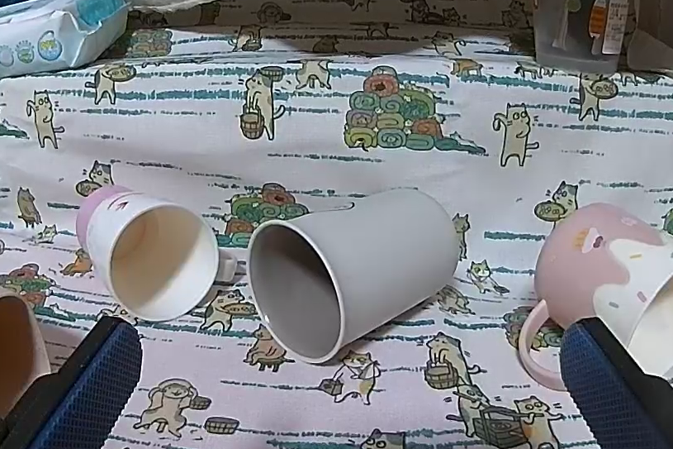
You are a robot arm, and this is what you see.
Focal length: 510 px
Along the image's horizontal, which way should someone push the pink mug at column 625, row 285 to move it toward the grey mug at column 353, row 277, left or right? left
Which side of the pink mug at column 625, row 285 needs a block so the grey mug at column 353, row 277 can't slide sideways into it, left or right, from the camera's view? left
